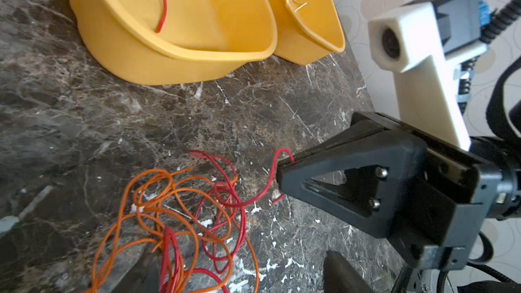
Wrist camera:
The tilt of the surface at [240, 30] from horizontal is 84 deg.
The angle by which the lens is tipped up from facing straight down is 51 deg.
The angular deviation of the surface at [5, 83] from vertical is 90 deg.
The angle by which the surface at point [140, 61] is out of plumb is 9 deg.
